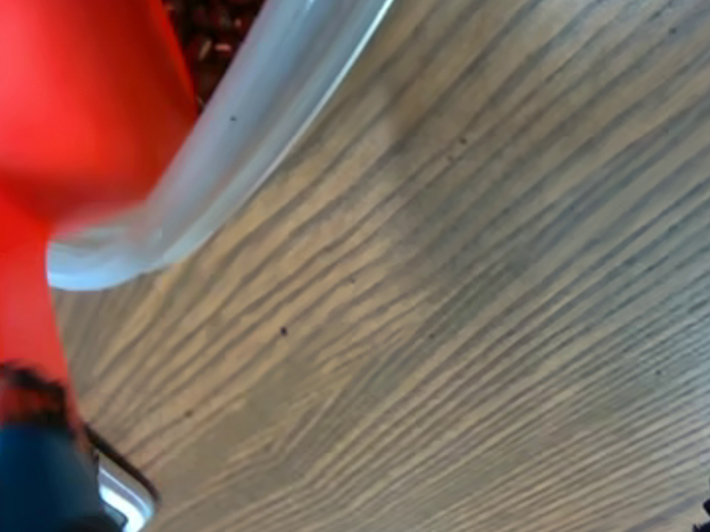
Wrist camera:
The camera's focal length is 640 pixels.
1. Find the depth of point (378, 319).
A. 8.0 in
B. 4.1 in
A
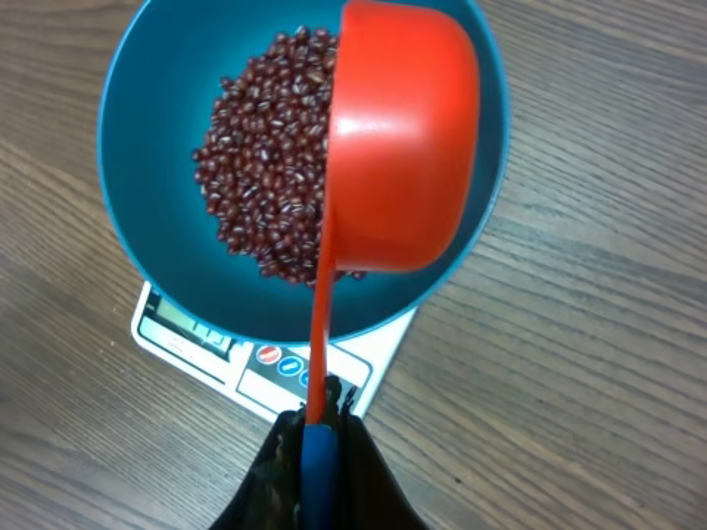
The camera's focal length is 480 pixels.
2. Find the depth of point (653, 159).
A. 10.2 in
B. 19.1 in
A
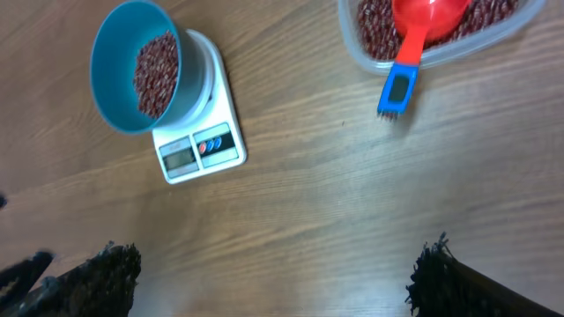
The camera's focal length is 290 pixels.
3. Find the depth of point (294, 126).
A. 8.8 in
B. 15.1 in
B
